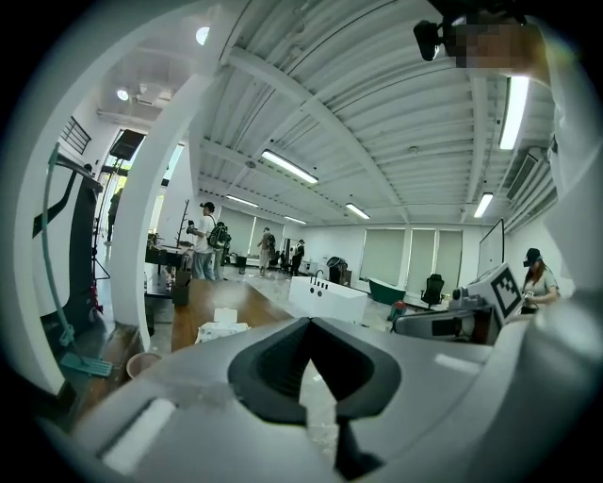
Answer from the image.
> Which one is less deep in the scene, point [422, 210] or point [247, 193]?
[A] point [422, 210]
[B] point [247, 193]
A
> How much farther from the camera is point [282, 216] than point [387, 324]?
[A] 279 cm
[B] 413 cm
A
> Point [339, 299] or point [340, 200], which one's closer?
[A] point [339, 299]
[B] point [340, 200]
A
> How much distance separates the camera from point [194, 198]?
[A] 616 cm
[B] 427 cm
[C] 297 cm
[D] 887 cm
B
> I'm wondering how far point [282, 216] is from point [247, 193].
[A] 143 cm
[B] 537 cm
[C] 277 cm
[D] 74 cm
A
